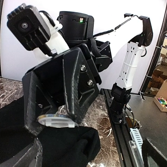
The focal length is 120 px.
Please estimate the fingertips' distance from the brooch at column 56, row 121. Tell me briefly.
The brooch at column 56, row 121 is located 38mm from the end effector's fingertips.
